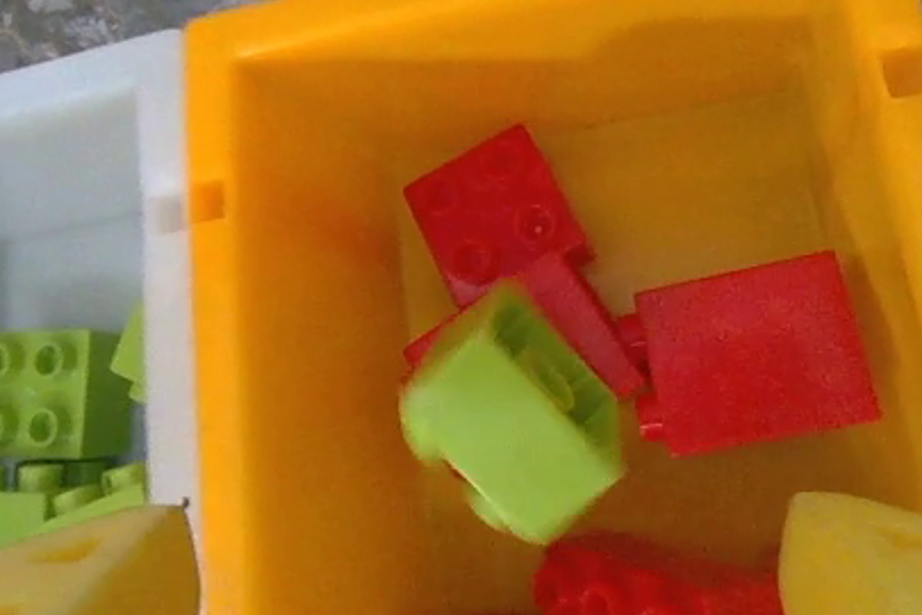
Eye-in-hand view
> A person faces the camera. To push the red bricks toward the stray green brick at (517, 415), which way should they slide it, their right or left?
right
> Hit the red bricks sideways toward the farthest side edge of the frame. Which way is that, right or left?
left
